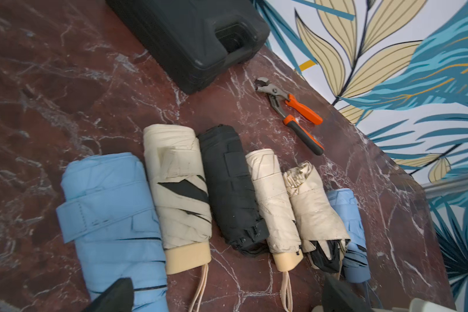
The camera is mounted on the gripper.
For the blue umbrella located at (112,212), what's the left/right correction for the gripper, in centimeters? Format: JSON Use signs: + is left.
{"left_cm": 10.2}
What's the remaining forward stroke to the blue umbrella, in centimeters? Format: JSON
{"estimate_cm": 8.1}
